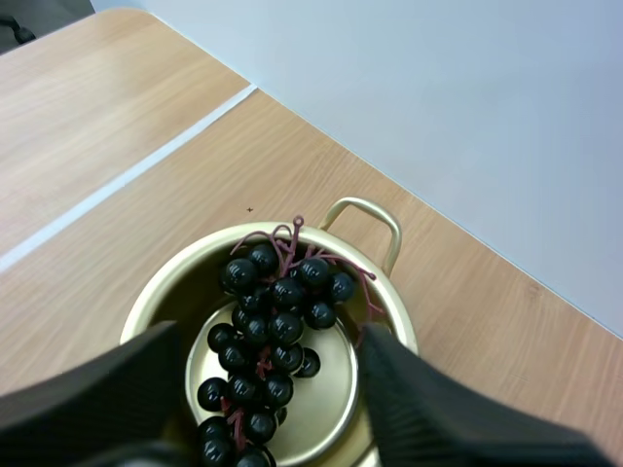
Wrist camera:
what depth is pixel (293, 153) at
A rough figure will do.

roughly 37 centimetres

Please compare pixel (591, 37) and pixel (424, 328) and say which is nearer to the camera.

pixel (591, 37)

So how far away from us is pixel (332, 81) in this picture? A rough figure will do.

roughly 33 centimetres

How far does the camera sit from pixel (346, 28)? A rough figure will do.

roughly 28 centimetres

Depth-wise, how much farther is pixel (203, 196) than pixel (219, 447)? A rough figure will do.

roughly 15 centimetres

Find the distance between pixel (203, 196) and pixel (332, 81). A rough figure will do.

roughly 15 centimetres

